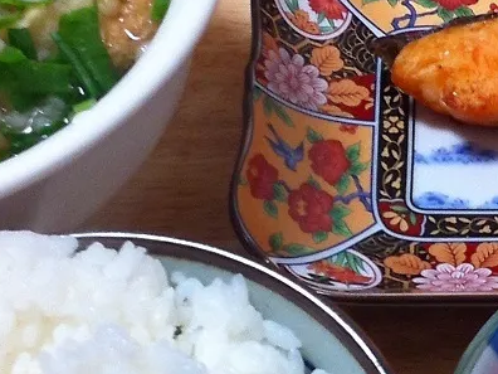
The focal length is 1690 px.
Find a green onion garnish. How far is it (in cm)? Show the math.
Location: (86, 52)
Edges: (71, 11), (102, 96)
Size in pixels = √((102 - 71)² + (96 - 11)²) = 90 px
Actual size ≈ 1.8 cm
Distance from the camera = focal length × actual size / size in pixels = 1690 × 1.8 / 90 = 33.8 cm
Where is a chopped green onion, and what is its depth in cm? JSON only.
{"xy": [25, 77], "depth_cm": 33.9}
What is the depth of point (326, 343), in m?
0.296
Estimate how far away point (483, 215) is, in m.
0.390
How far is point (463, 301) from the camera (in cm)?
35.2
